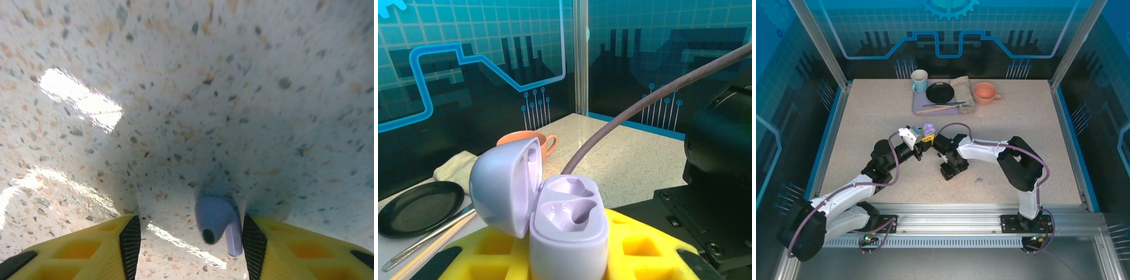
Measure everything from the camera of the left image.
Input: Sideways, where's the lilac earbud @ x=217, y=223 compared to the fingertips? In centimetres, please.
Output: right: 0.9 cm
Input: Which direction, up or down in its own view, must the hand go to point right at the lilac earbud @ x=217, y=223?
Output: up
